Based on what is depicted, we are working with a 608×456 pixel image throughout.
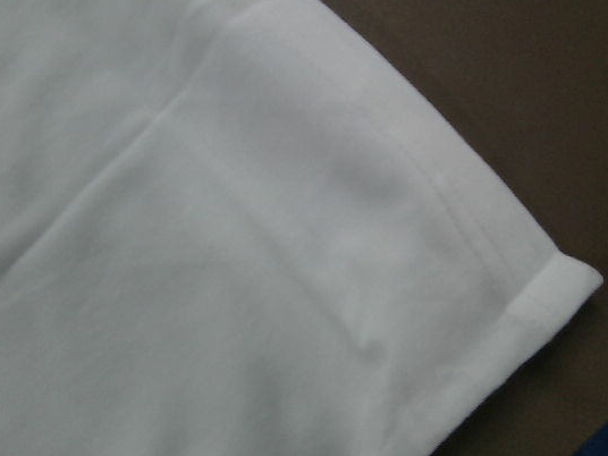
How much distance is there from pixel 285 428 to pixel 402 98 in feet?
0.34

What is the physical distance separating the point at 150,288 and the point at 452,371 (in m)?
0.09

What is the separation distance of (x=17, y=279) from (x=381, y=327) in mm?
111

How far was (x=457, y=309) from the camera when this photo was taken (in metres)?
0.15

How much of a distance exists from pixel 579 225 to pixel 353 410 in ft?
0.28

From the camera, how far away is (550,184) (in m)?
0.16

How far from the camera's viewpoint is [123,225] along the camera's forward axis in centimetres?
16.3

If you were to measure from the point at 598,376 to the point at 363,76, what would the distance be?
0.371ft

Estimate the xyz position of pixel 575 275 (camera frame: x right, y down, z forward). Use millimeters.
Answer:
(80, 14, 153)

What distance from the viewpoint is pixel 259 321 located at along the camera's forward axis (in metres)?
0.16

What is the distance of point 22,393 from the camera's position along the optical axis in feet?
0.52

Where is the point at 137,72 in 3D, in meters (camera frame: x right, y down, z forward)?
(-0.052, -0.049, 0.166)

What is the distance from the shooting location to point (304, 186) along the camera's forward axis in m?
0.16

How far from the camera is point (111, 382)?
0.16m

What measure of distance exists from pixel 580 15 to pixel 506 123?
0.04 meters

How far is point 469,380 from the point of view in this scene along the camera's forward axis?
5.92 inches

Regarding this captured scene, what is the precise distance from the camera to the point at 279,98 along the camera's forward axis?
0.16 m

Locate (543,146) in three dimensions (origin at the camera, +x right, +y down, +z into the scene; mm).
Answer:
(73, -25, 158)
